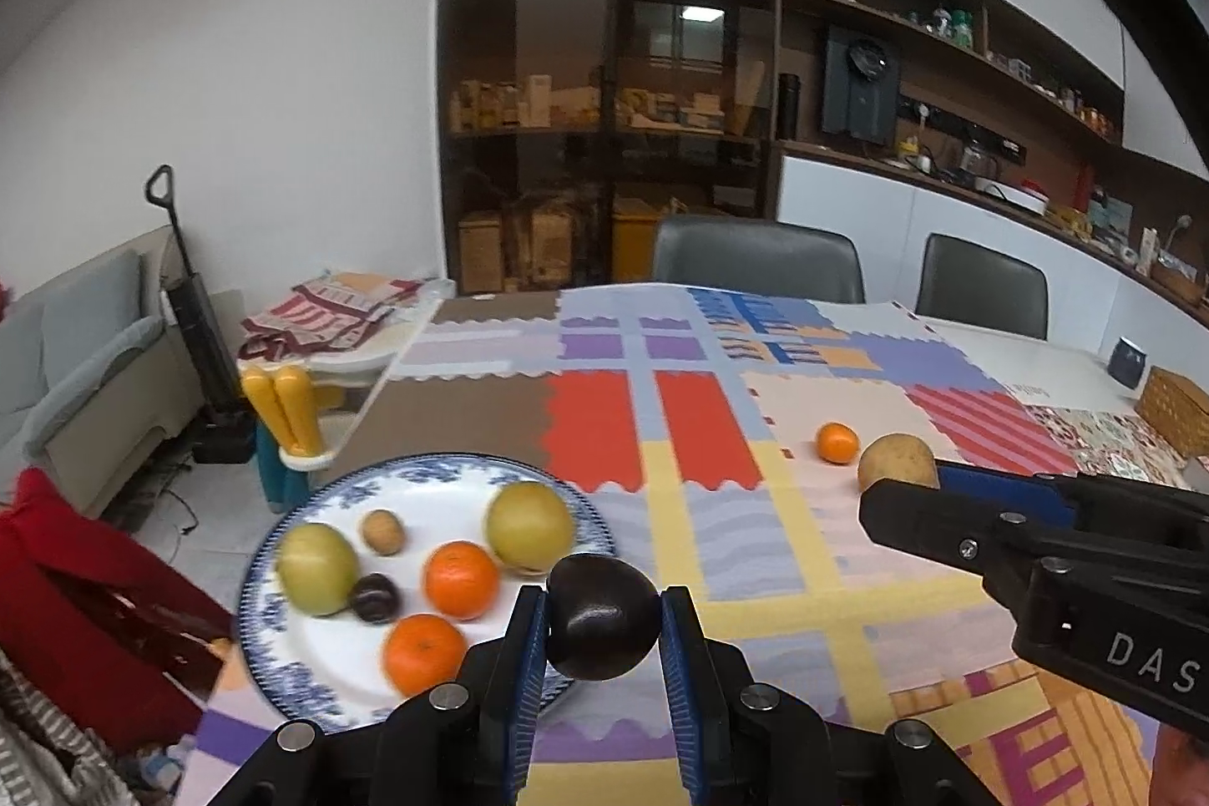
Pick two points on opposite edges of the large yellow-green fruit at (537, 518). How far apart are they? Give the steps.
Physical size ~ 4.5 cm
Endpoints: (495, 555), (561, 498)
Size in pixels = sqrt((561 - 495)**2 + (555 - 498)**2) = 87 px
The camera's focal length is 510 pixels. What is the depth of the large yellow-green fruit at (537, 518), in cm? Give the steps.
Depth = focal length * physical size / size in pixels = 510 * 4.5 / 87 = 26.4 cm
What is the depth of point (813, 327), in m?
0.618
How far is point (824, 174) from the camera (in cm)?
101.1
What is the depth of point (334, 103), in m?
1.137
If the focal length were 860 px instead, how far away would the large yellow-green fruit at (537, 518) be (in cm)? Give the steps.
Depth = focal length * physical size / size in pixels = 860 * 4.5 / 87 = 44.5 cm
